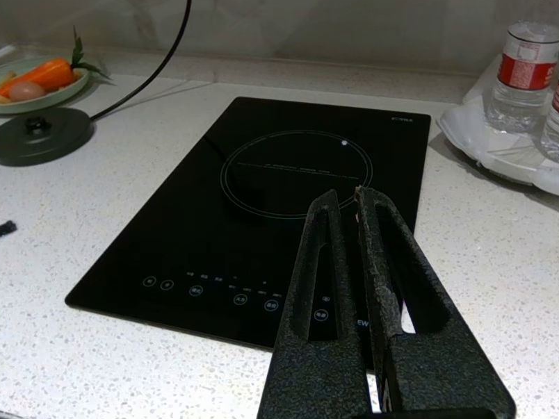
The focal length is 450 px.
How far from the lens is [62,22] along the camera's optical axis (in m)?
0.849

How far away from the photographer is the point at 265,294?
0.422 m

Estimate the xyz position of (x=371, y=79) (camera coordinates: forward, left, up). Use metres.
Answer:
(0.706, -0.147, 0.207)

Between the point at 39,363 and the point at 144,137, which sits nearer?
the point at 39,363

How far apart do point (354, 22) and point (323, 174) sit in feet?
0.894

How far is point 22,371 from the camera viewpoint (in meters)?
0.393

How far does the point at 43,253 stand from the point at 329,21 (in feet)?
1.658

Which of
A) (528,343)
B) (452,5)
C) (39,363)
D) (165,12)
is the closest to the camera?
(528,343)

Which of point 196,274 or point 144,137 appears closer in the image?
point 196,274

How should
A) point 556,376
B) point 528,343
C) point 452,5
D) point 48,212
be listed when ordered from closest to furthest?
point 556,376, point 528,343, point 48,212, point 452,5

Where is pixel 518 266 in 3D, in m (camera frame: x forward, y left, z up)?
(0.424, -0.237, -0.057)

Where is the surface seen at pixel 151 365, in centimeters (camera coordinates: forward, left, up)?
(38.3, 10.6, -13.1)

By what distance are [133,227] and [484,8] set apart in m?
0.548

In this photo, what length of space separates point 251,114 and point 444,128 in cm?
28.9

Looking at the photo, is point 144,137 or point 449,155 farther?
point 144,137

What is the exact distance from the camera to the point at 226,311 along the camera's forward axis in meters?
0.412

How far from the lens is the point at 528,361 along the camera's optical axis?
1.139 ft

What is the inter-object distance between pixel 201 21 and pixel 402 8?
329mm

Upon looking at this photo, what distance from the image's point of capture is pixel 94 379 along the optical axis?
379mm

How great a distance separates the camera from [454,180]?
53.5 centimetres

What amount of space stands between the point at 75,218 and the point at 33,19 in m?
0.526

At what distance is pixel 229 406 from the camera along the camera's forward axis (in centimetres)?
34.9

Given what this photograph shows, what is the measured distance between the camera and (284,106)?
70.2 centimetres
